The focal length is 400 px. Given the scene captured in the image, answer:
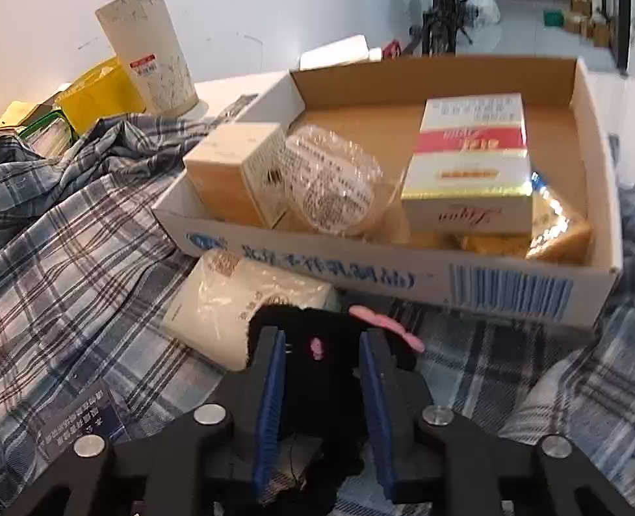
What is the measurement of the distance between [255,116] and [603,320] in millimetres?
270

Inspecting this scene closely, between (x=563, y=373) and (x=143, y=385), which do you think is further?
(x=143, y=385)

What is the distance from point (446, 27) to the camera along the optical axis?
5.132 ft

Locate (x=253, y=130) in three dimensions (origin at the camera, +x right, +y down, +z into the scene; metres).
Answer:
(-0.039, -0.077, 0.231)

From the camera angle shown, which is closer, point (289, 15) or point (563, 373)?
point (563, 373)

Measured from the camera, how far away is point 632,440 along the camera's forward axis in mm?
95

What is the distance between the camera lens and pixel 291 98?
1.071ft

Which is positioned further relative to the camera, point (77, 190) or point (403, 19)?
point (403, 19)

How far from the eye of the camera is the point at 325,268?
0.186 meters

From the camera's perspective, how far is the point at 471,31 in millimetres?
2360

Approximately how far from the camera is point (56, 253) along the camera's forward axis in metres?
0.304

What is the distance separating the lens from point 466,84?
10.14 inches

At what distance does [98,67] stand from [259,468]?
63.8 centimetres

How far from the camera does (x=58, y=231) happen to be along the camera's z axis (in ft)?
1.091

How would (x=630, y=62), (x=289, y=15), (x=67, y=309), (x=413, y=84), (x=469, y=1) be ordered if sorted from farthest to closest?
(x=469, y=1) > (x=630, y=62) > (x=289, y=15) > (x=413, y=84) > (x=67, y=309)

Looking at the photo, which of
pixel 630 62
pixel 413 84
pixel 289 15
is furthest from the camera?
pixel 630 62

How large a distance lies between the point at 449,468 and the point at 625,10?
2593mm

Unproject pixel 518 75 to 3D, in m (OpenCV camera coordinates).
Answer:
(0.142, -0.126, 0.232)

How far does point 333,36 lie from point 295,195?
63.29 inches

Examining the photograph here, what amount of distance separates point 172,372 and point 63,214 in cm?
24.4

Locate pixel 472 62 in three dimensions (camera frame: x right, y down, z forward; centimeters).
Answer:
(11.1, -13.8, 24.6)

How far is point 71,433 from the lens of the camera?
15.5cm

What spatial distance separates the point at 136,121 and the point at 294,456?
37.1 cm
